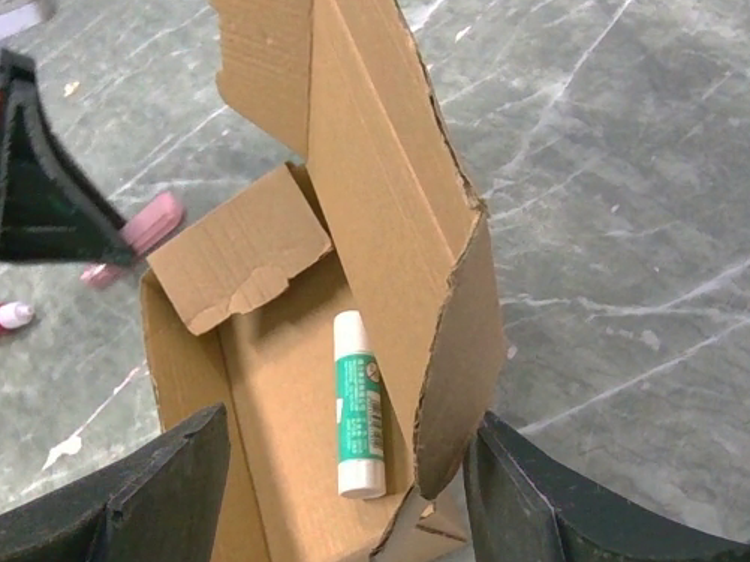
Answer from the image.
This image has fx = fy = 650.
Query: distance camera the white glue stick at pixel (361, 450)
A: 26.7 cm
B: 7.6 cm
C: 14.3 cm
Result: A: 26.7 cm
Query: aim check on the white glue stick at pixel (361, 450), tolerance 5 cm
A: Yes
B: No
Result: B: No
